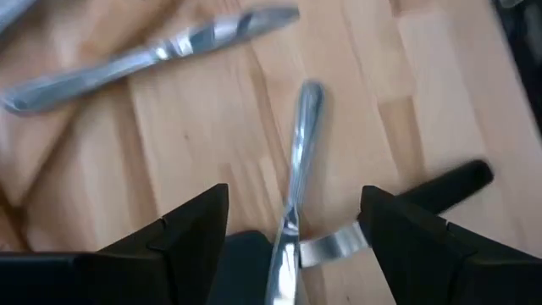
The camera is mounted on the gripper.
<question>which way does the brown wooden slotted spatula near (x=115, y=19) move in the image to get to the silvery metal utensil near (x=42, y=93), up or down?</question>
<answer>Down</answer>
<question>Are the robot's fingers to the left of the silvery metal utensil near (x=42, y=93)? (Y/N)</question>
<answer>N</answer>
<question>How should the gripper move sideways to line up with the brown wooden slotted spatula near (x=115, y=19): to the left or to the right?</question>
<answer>Left</answer>
